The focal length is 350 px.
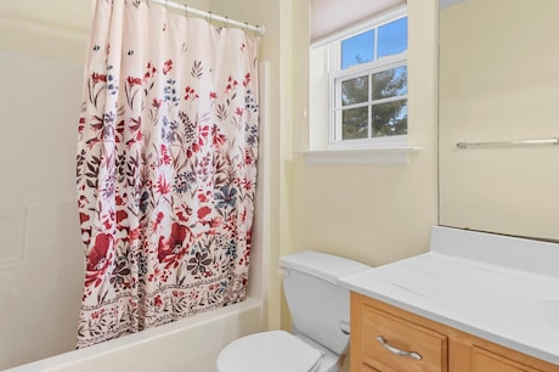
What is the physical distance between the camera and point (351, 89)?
73.8 inches

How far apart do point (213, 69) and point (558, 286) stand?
1.76m

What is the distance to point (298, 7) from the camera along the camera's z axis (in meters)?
1.98

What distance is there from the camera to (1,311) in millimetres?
1917

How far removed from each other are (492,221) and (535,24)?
68 centimetres

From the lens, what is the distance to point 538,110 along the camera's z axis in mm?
1167

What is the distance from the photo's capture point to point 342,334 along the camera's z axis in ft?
5.03

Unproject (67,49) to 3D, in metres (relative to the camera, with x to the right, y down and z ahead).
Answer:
(-1.30, -0.84, 2.06)

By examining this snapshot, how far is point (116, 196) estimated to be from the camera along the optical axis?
169 cm

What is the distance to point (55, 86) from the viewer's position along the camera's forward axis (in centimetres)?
201

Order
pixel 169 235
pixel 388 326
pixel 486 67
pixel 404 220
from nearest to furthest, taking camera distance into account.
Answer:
pixel 388 326 < pixel 486 67 < pixel 404 220 < pixel 169 235

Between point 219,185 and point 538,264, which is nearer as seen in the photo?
point 538,264

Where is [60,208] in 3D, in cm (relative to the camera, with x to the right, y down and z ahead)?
(-130, 13, 207)

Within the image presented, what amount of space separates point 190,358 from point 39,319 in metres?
0.94

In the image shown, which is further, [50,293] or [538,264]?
[50,293]

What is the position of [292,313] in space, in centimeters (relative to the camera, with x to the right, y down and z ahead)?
(6, 61, 176)

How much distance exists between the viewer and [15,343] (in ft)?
6.42

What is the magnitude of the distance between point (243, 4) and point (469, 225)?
186 cm

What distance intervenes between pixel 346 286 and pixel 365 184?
67cm

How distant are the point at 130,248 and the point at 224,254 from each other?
533 mm

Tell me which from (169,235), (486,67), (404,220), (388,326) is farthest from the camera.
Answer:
(169,235)

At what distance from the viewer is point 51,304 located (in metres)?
2.07

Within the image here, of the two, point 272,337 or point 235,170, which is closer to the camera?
point 272,337
